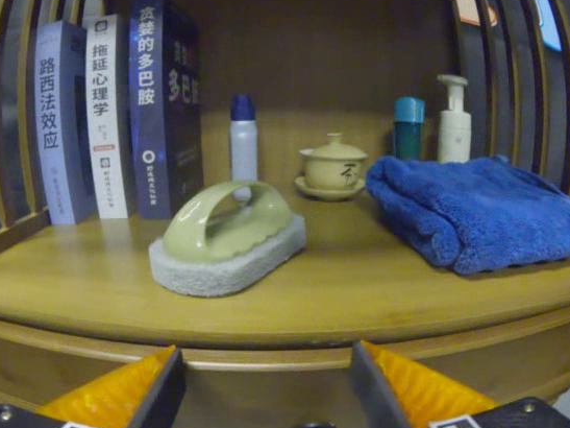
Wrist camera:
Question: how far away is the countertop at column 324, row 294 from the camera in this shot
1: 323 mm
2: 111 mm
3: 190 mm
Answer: 3

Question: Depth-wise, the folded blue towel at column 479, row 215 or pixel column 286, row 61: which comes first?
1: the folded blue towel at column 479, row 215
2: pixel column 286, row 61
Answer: 1

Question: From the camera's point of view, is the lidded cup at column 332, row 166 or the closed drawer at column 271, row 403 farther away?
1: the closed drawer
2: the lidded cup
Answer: 2

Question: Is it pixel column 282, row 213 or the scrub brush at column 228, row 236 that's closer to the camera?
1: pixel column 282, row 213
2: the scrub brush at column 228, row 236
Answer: 2

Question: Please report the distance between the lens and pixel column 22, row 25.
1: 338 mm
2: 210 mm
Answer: 2

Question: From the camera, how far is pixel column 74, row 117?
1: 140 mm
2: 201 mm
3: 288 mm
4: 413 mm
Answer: 3

